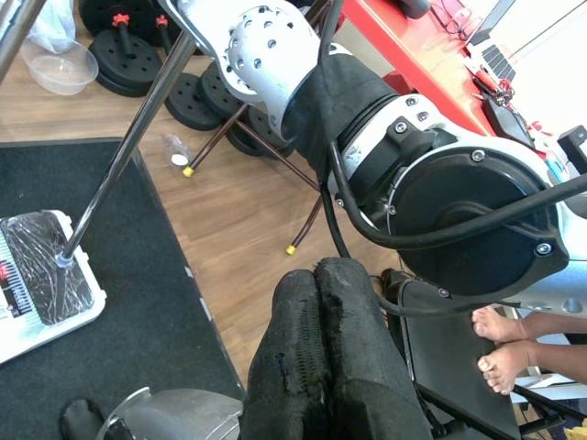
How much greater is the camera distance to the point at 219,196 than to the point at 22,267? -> 0.434 m
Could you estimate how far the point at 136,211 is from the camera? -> 0.881 m
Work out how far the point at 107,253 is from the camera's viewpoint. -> 0.801 m
